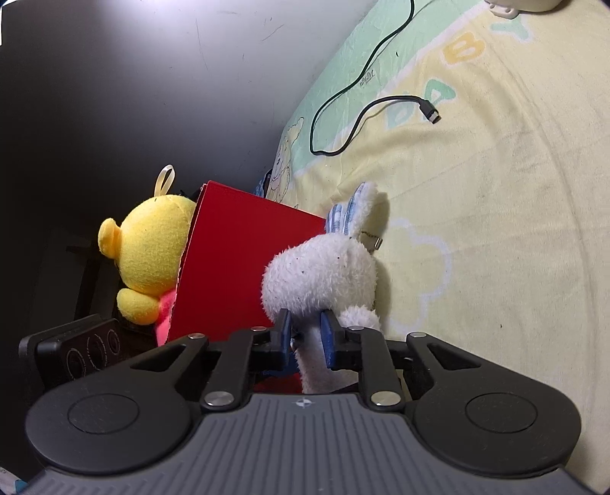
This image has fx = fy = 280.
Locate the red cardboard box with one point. (236, 263)
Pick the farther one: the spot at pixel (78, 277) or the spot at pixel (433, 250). In this photo, of the spot at pixel (78, 277) and the spot at pixel (433, 250), the more distant one is the spot at pixel (78, 277).
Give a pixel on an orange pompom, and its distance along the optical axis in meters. I'd need a view that shows the orange pompom, and this one doesn't.
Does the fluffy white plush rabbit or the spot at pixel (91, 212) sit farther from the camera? Of the fluffy white plush rabbit and the spot at pixel (91, 212), the camera is farther from the spot at pixel (91, 212).
